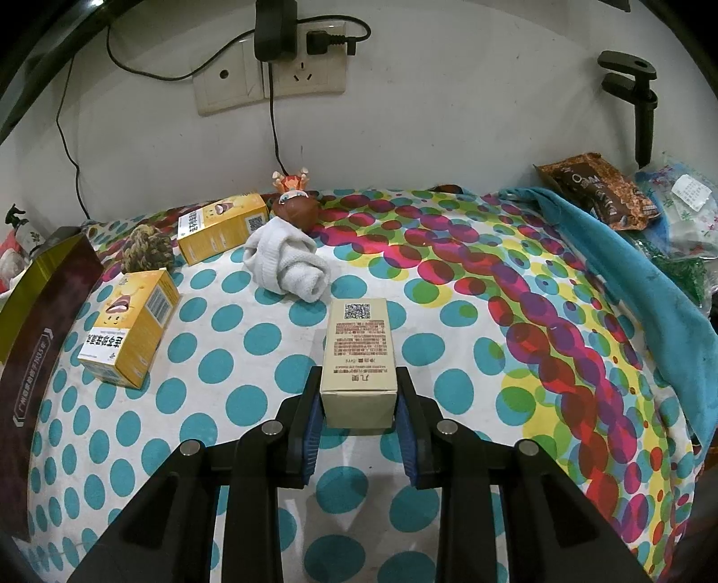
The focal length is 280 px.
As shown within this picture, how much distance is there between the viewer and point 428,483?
6.4 centimetres

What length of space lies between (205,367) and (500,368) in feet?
0.583

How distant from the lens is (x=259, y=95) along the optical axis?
21.4cm

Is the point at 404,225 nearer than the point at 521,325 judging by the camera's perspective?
No

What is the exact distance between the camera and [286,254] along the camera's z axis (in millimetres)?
165

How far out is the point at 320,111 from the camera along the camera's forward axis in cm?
23.8

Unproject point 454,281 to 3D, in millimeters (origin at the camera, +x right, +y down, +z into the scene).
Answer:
(71, -17, 193)

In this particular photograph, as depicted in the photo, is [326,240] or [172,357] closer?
[172,357]

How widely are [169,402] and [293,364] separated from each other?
0.084 metres

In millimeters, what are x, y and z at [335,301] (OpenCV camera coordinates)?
(-10, -2, 131)

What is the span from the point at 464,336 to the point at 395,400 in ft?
0.269

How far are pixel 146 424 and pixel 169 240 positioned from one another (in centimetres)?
15.5

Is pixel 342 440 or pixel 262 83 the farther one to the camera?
pixel 262 83

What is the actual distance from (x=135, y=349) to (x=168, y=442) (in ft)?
0.211

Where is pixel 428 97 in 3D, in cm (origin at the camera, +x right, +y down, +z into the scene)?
(7.4, -21.8, 22.3)

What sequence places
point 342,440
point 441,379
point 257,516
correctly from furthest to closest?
point 441,379 > point 342,440 > point 257,516

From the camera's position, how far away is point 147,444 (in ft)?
0.363

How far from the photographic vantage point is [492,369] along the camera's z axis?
144 millimetres

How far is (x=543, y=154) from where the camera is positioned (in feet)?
0.822

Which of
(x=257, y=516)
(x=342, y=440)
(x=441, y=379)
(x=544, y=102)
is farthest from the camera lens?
(x=544, y=102)

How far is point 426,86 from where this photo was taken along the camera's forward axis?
8.40 inches

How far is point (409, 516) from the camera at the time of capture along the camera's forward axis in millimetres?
95

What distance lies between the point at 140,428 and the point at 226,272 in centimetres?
13.8
